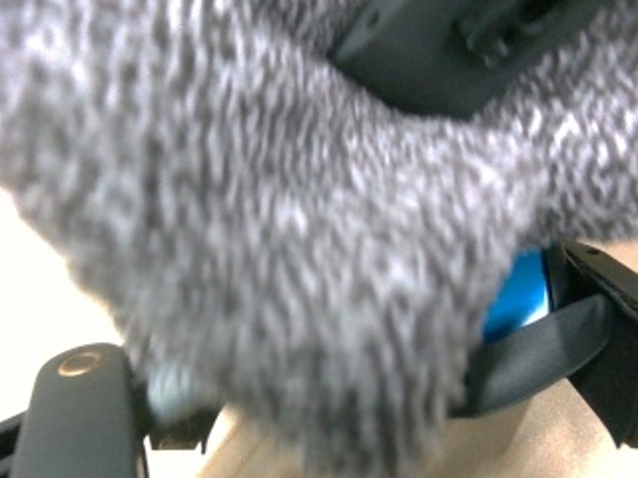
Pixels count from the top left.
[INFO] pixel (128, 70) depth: 42 millimetres
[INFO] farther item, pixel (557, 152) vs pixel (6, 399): Pixel (6, 399)
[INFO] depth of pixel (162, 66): 41 millimetres
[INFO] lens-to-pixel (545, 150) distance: 56 millimetres
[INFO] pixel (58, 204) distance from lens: 42 millimetres
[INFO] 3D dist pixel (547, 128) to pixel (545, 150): 3 millimetres
